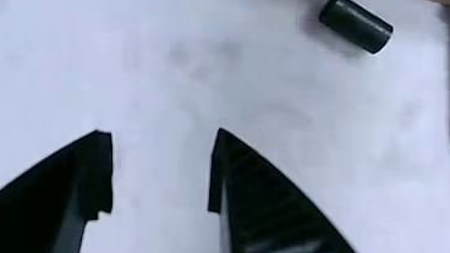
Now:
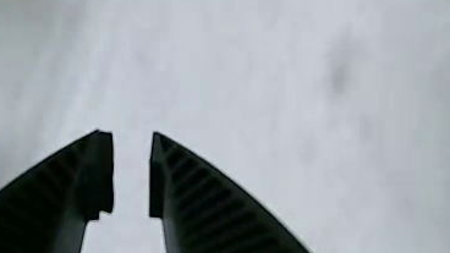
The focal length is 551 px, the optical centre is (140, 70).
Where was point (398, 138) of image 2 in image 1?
[155, 212]
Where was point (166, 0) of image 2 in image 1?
out of view
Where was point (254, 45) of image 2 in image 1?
hidden
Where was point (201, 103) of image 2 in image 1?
hidden
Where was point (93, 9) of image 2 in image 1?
out of view
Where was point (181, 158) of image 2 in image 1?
on the gripper
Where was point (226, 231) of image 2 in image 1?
on the gripper
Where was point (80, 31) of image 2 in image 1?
out of view
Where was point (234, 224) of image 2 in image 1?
on the gripper
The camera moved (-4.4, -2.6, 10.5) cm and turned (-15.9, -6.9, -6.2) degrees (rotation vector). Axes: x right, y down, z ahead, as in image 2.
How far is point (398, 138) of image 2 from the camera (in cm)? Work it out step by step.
Match in image 1: (155, 212)
Lens distortion: small
Without the rotation = (155, 212) rotated by (15.9, 6.9, 6.2) degrees = (214, 61)
Disparity in x = 214 - 398 = -184 px
Pixels from centre = 214 - 140 = 74 px
Depth = (focal length × move right - pixels from centre × move ahead) / disparity = (551 × (-4.4) - 74 × 10.5) / (-184) = (-2424.4 - 777) / (-184) = -3201.4 / (-184) = 17.4 cm
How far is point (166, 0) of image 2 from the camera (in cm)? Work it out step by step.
Match in image 1: out of view, so can't triangulate
Depth ≈ 17.4 cm
